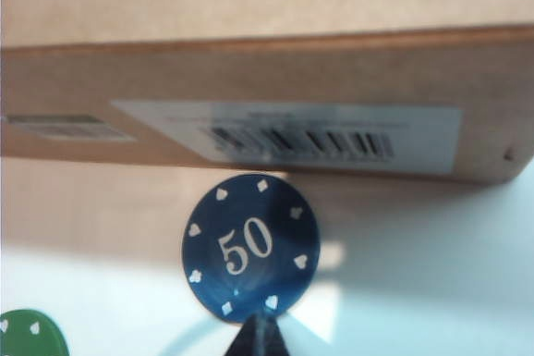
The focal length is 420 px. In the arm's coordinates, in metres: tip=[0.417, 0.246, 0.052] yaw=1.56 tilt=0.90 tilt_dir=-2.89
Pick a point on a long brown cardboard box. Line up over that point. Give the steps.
Long brown cardboard box: at (277, 99)
Where the gripper would land: (277, 314)
Error right in the picture ≈ 0.019 m
Error up in the picture ≈ 0.033 m
Picture right, in the arm's axes = (cos(yaw), sin(yaw)) = (cos(1.56), sin(1.56)) = (0.011, 1.000)
Picture up, in the arm's axes = (-sin(yaw), cos(yaw)) = (-1.000, 0.011)
Move = error right × picture right + error up × picture up = 0.019 × (0.011, 1.000) + 0.033 × (-1.000, 0.011) = (-0.033, 0.019) m
Goal = tip + move = (0.417, 0.246) + (-0.033, 0.019) = (0.384, 0.265) m
Distance to move = √((-0.033)² + 0.019²) = 0.038 m
Lined up to begin with (within 0.02 m)? 0.038 ≥ 0.02, so no
